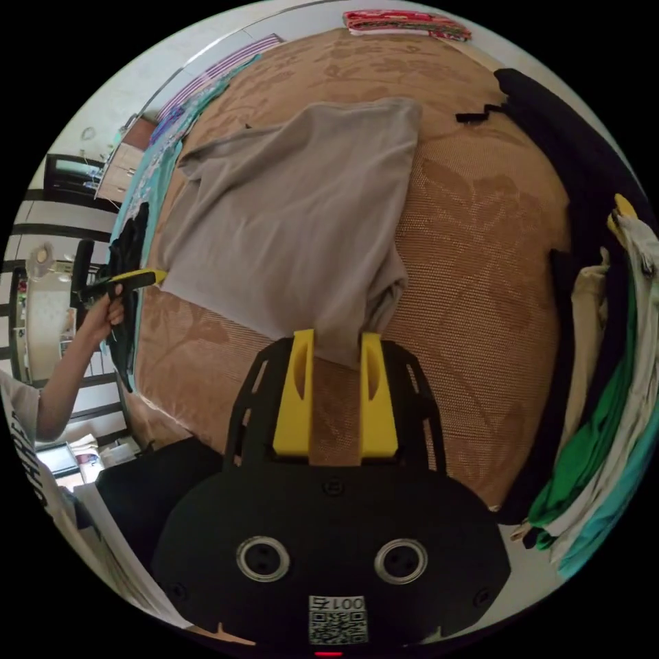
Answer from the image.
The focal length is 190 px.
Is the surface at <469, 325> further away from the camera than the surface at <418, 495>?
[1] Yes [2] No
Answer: [1] Yes
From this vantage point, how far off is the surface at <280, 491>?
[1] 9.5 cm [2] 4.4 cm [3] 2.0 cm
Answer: [2] 4.4 cm
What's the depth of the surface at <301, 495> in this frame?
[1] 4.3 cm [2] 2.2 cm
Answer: [1] 4.3 cm
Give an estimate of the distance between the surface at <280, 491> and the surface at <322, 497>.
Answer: 1.2 cm
